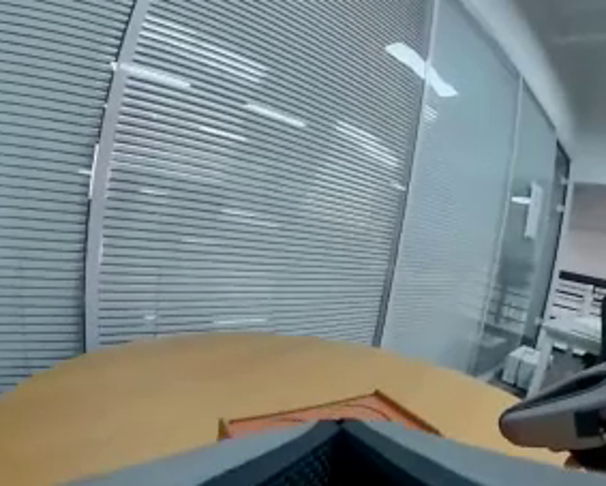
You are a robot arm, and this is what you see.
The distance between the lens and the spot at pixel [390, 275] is 52.4 in.
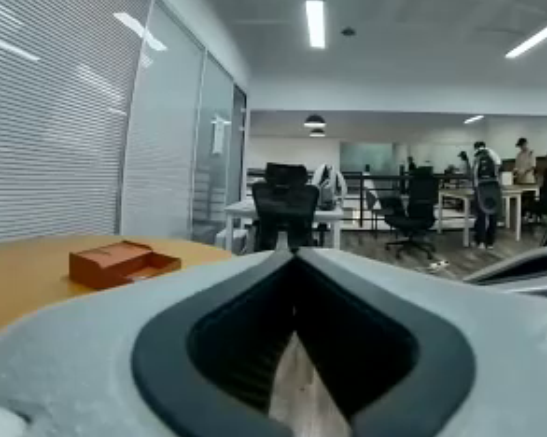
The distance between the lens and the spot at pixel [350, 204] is 204.2 in.
